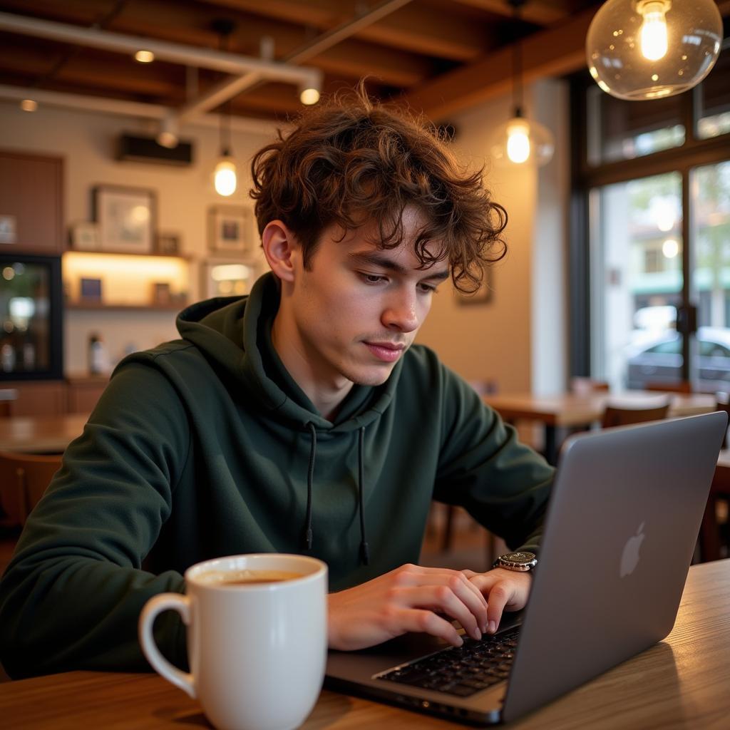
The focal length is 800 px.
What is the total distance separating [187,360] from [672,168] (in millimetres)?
4850

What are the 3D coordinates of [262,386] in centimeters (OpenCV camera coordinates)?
(-15, 3, 115)

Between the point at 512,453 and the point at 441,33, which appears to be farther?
the point at 441,33

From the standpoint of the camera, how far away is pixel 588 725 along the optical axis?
2.03ft

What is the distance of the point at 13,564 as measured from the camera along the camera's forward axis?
855mm

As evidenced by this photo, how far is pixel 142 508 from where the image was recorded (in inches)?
37.4

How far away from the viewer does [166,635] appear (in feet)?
2.43

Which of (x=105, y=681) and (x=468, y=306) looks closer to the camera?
(x=105, y=681)

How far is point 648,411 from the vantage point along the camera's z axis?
2.86m

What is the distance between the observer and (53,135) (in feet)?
20.8

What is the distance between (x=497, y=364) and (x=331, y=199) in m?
5.28

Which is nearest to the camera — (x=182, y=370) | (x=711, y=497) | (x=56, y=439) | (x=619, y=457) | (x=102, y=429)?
(x=619, y=457)

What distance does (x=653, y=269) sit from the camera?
5539mm

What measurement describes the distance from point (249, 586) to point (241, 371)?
636mm

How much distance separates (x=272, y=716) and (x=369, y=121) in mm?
929

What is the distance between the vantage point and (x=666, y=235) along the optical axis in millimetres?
5422

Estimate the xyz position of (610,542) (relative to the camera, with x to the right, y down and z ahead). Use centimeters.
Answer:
(20, 15, 66)

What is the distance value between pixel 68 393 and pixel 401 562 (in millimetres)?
5056

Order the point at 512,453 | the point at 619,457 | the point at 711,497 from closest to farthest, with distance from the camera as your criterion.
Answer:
the point at 619,457, the point at 512,453, the point at 711,497

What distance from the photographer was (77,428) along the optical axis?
3.06 m

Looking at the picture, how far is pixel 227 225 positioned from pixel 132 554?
254 inches

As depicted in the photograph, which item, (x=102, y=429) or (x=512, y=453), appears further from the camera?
(x=512, y=453)

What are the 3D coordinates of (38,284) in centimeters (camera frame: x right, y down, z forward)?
(-234, -58, 574)
